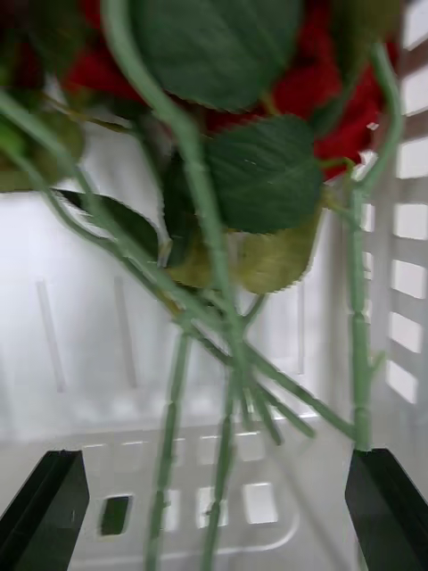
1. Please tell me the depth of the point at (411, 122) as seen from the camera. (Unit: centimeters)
Around 14.2 cm
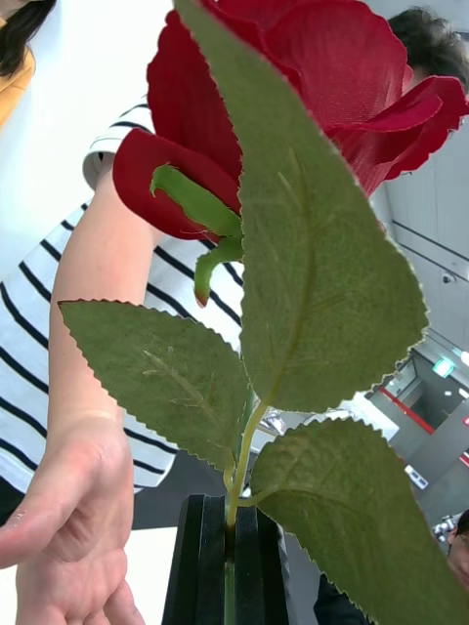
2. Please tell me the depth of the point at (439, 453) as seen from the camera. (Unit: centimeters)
Around 473.1 cm
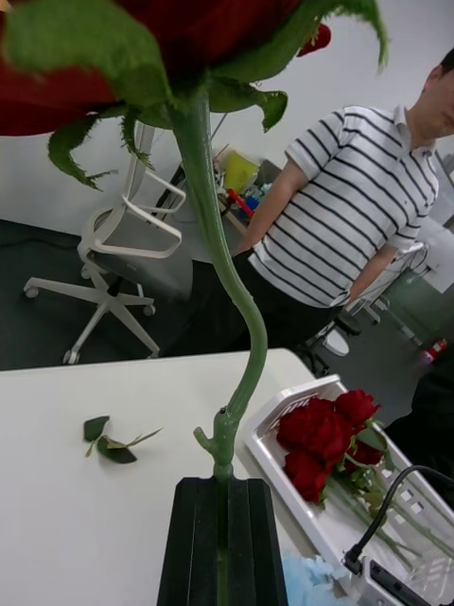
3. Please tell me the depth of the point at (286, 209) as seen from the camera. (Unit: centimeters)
Around 116.3 cm
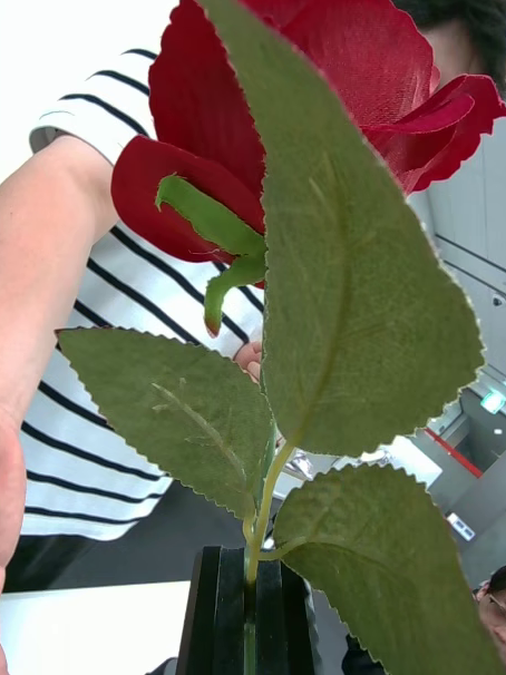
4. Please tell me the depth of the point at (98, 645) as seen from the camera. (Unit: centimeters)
Around 56.5 cm
